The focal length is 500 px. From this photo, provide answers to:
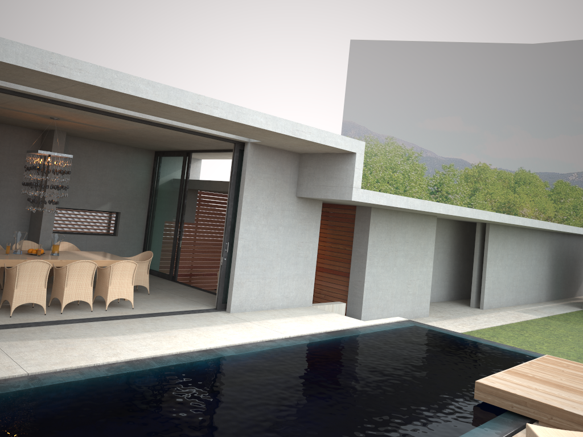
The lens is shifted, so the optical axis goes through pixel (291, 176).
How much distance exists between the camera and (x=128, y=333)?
7352mm

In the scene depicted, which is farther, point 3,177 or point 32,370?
point 3,177

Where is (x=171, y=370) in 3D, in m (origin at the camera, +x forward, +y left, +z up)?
(6.00, 1.43, -2.31)

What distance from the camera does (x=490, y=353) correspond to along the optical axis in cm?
851

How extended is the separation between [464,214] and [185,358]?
28.8ft

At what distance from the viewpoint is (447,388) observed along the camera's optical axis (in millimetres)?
6393

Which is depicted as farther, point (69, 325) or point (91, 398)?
point (69, 325)

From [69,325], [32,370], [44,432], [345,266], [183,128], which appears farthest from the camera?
[345,266]

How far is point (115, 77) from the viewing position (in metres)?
6.20

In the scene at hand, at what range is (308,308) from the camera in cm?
1077

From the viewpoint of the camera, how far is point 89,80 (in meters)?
5.97

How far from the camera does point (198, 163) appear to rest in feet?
48.1

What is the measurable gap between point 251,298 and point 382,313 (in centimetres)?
460

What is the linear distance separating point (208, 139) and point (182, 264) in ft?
19.9

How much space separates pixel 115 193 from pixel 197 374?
26.0 ft

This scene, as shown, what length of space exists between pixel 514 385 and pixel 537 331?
31.7 ft

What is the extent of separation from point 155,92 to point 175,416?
3905mm

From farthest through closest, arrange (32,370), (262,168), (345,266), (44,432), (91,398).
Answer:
(345,266) → (262,168) → (32,370) → (91,398) → (44,432)

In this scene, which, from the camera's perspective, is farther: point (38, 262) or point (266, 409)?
point (38, 262)

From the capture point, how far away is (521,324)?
1522 centimetres

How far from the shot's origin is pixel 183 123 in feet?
28.3

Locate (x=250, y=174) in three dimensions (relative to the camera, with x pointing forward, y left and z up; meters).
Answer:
(9.73, 0.80, 0.03)

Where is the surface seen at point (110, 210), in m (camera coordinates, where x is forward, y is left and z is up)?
(12.78, 4.59, -0.86)
